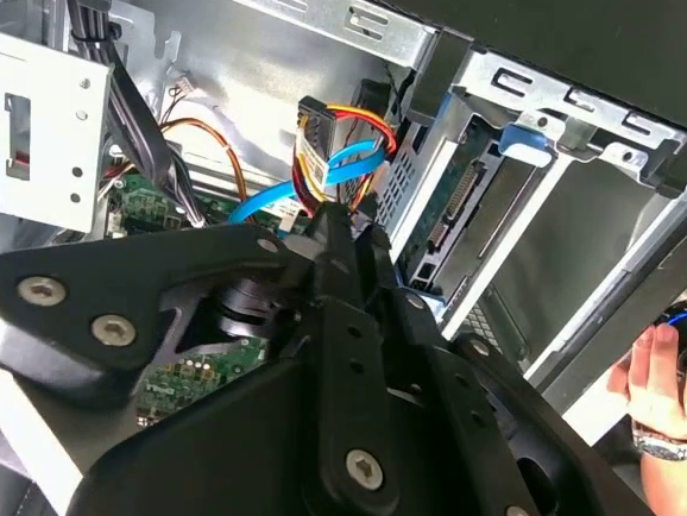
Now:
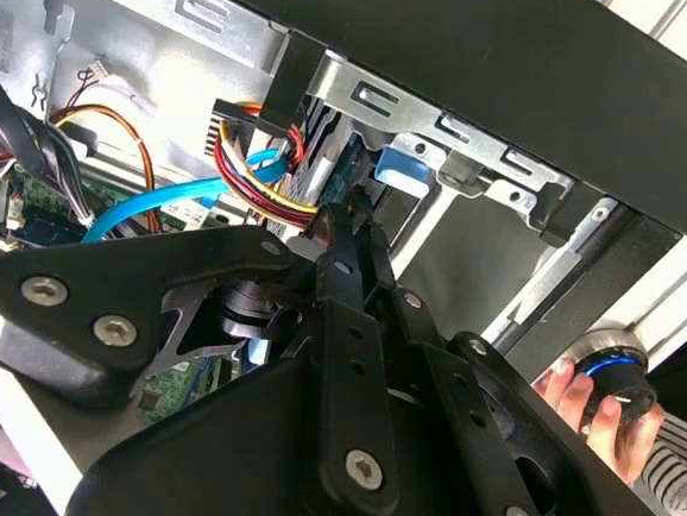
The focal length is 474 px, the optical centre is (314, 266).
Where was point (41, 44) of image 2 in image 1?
[151, 68]
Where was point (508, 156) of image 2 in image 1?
[628, 119]
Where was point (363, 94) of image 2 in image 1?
[501, 79]
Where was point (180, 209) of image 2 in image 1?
[275, 206]
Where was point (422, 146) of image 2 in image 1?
[544, 120]
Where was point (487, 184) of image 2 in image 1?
[596, 150]
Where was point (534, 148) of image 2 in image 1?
[657, 109]
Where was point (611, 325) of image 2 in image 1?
hidden
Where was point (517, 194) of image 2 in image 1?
[630, 154]
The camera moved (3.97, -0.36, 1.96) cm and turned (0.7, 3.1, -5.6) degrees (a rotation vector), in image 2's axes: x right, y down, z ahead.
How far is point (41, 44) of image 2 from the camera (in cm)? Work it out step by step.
In image 1: (151, 68)
Lens distortion: small
Corrected for the turn = (151, 68) rotated by (-0.7, -3.1, 5.6) degrees = (143, 55)
Parallax in x = 143 - 41 = 102 px
Pixels from centre = 143 - 314 = -171 px
Depth = (focal length × move right - pixels from centre × move ahead) / parallax = (474 × 3.97 - (-171) × 1.96) / 102 = (1881.78 - (-335.16)) / 102 = 2216.94 / 102 = 21.7 cm
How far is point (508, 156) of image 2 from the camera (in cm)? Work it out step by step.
In image 1: (628, 119)
Lens distortion: small
Corrected for the turn = (628, 119) rotated by (-0.7, -3.1, 5.6) degrees = (603, 159)
Parallax in x = 603 - 508 = 95 px
Pixels from centre = 603 - 314 = 289 px
Depth = (focal length × move right - pixels from centre × move ahead) / parallax = (474 × 3.97 - 289 × 1.96) / 95 = (1881.78 - 566.44) / 95 = 1315.34 / 95 = 13.8 cm
